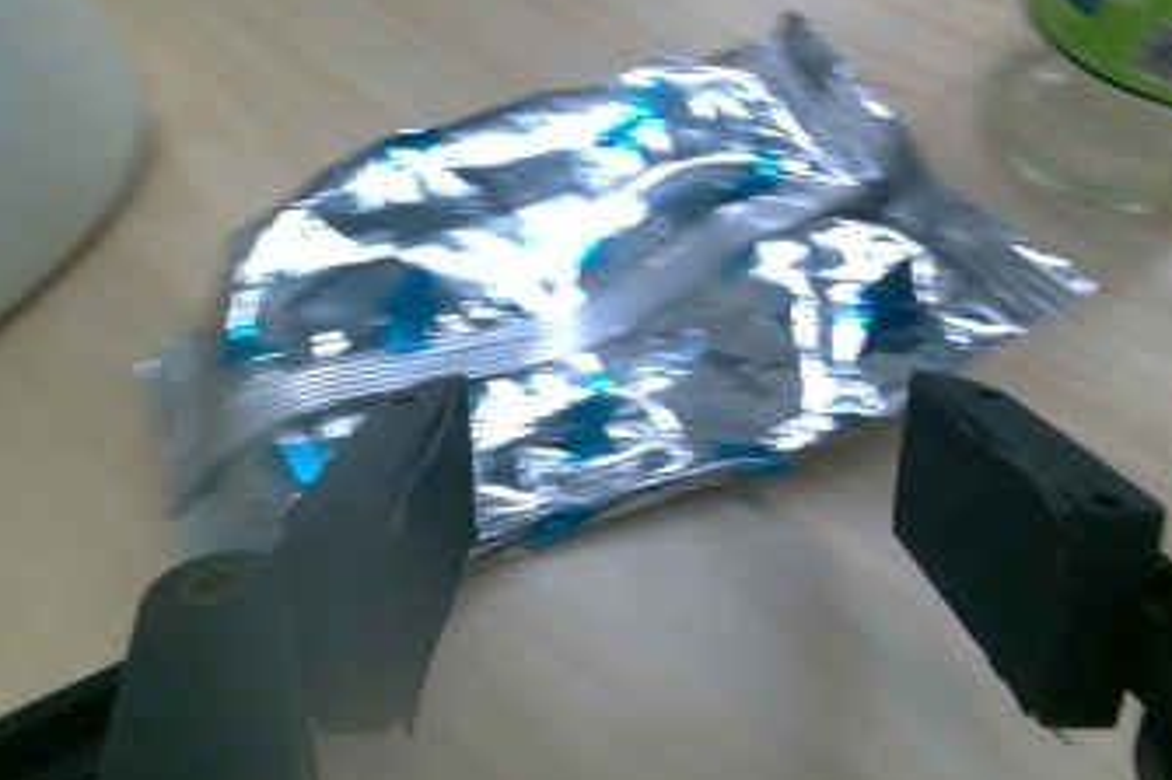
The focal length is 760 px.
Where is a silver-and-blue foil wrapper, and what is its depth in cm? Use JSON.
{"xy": [669, 250], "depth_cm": 15.9}
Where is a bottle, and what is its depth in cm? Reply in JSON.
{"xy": [1138, 110], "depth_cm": 14.3}
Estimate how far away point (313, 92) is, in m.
0.200
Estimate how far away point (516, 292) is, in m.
0.155
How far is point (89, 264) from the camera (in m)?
0.175
